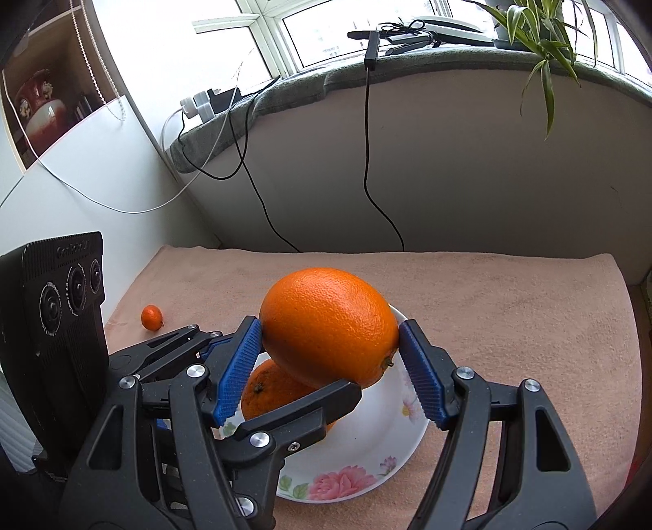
Taking depth into account, what's the distance between pixel column 419, row 91 and pixel column 385, row 454?
A) 36.0 centimeters
B) 18.8 centimeters
C) 5.1 centimeters
D) 9.8 centimeters
-> A
how far apart pixel column 376, row 415 and pixel column 271, row 453
A) 29.3 centimeters
B) 18.6 centimeters
C) 7.5 centimeters
D) 11.8 centimeters
-> D
Tell me the distance from the camera to pixel column 376, row 415.
A) 32.1 centimeters
B) 15.5 centimeters
C) 66.4 centimeters
D) 137.3 centimeters
-> B
Say the depth of pixel column 385, row 454.
A) 7.5 centimeters
B) 12.2 centimeters
-> B
From the camera, how far is pixel column 419, row 91?
A) 42.9 centimeters
B) 24.5 centimeters
C) 75.2 centimeters
-> B
